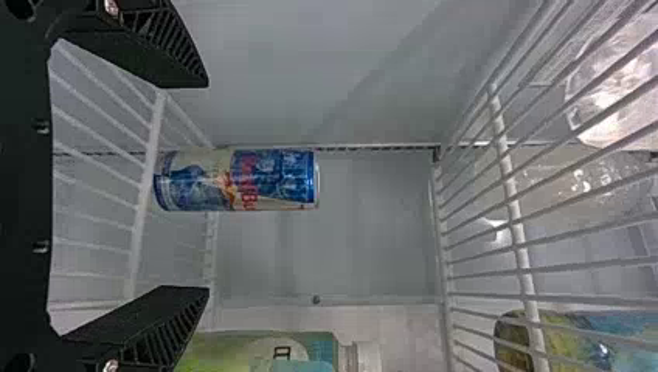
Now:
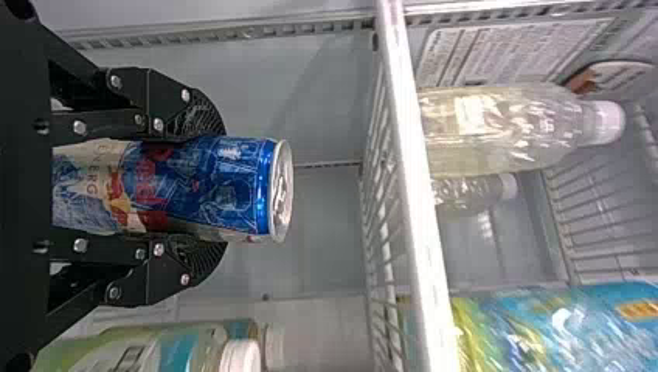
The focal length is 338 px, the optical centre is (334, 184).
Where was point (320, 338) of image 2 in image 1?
[385, 353]
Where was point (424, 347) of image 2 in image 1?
out of view
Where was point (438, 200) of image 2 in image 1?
[583, 191]
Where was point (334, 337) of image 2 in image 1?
[402, 352]
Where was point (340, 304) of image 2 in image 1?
[408, 313]
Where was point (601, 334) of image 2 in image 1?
out of view
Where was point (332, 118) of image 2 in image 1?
[434, 84]
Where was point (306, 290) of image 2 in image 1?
[365, 294]
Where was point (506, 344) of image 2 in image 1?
out of view
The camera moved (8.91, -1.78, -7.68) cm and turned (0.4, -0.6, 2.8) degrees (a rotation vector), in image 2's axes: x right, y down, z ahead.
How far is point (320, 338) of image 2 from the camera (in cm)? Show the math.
In image 1: (385, 353)
Lens distortion: small
With the camera's turn undone = (385, 353) rotated by (-0.4, 0.6, -2.8) degrees = (397, 353)
Parallax in x = 397 - 320 = 77 px
Pixels from centre = 397 - 334 = 63 px
Depth = (focal length × move right - pixels from centre × move ahead) / parallax = (338 × 8.91 - 63 × (-7.68)) / 77 = (3011.58 - (-483.84)) / 77 = 3495.42 / 77 = 45.4 cm
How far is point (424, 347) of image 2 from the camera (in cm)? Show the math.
In image 1: out of view, so can't triangulate
Depth by eye ≈ 14.1 cm
